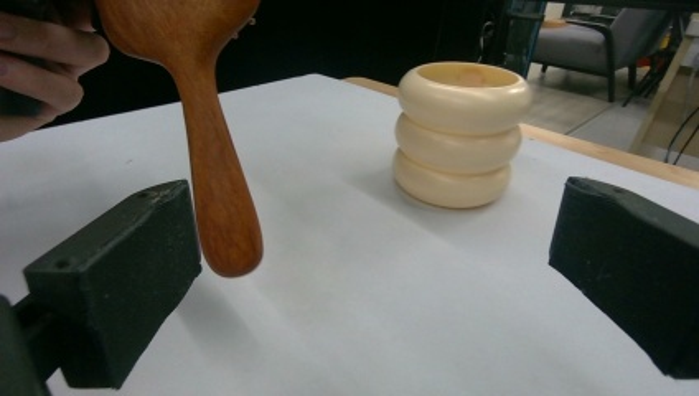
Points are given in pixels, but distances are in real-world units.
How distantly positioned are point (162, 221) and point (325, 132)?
36.6cm

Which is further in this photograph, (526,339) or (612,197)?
(526,339)

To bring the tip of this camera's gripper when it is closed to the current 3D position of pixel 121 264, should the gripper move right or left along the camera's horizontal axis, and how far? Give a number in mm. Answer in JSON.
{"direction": "left", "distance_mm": 48}

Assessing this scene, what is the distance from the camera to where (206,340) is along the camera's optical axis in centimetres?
19.3

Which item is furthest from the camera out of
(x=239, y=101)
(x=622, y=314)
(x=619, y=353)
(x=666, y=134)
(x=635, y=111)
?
(x=635, y=111)

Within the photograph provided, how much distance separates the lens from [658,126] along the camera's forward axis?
123.4cm

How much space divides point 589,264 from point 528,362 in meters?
0.130

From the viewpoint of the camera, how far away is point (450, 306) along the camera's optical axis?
215 mm

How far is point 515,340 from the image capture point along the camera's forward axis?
0.195m

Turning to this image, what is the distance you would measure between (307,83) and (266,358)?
0.506m

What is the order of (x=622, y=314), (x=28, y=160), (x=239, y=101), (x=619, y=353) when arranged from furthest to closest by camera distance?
1. (x=239, y=101)
2. (x=28, y=160)
3. (x=619, y=353)
4. (x=622, y=314)

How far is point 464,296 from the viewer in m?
0.221

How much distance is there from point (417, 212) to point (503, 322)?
0.113 meters

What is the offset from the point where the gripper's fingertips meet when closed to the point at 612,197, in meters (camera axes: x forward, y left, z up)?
(-0.035, -0.048, 0.007)

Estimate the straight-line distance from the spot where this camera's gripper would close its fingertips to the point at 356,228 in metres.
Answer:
0.165

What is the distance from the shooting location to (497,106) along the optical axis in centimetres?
24.8

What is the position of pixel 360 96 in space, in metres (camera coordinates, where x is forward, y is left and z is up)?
(0.549, -0.017, 0.155)

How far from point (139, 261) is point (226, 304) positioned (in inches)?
6.27

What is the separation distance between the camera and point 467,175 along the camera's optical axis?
0.281 metres

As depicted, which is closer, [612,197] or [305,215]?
[612,197]

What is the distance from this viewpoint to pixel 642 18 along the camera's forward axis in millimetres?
2598

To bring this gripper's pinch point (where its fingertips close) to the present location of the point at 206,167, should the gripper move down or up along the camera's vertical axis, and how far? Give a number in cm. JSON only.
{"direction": "up", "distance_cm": 2.1}

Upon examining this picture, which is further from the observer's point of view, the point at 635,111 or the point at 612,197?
the point at 635,111

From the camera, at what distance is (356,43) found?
3.775 feet

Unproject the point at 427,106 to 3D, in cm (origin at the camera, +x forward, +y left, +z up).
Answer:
(25.9, -5.7, 6.6)

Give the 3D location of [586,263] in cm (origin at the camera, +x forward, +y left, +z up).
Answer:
(8.3, -5.5, -1.5)

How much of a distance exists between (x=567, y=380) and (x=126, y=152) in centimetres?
42.6
